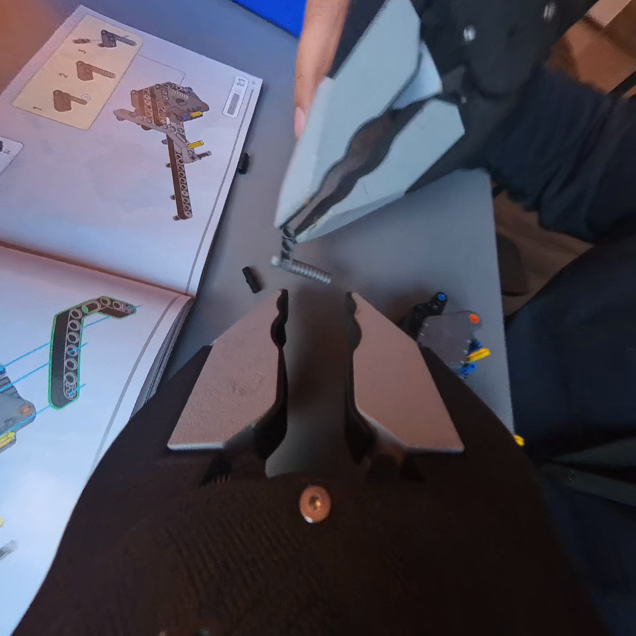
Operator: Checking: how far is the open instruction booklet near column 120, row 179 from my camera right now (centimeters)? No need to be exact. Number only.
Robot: 15
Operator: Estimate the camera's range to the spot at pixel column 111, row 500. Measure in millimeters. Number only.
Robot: 54
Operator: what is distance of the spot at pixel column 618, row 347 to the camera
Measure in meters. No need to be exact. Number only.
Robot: 0.19
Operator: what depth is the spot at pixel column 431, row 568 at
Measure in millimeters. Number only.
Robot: 42
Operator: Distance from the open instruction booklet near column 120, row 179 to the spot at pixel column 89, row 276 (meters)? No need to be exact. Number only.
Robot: 0.07
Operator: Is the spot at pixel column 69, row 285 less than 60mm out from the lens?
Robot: No.
